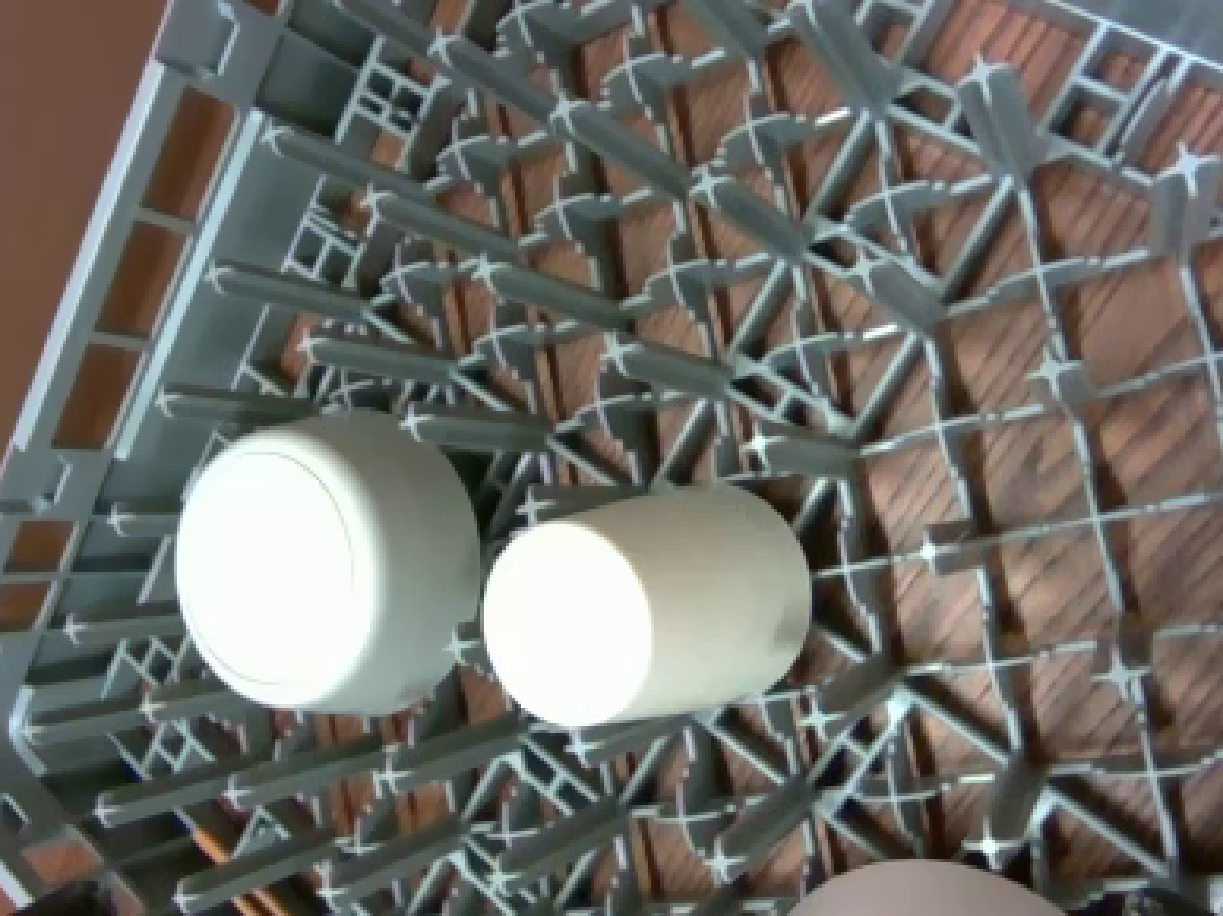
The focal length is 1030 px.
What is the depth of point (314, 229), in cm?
43.6
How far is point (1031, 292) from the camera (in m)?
0.31
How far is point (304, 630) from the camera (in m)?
0.35
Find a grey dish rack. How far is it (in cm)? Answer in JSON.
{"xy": [93, 753], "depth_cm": 50.0}
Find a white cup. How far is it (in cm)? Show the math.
Position in the image: (646, 598)
Endpoints: (629, 501), (664, 713)
Apparent size = √((664 - 629)² + (713 - 501)²) = 215 px
Real size ≈ 6.0 cm
Depth = focal length · real size / apparent size = 1030 · 6.0 / 215 = 28.7 cm
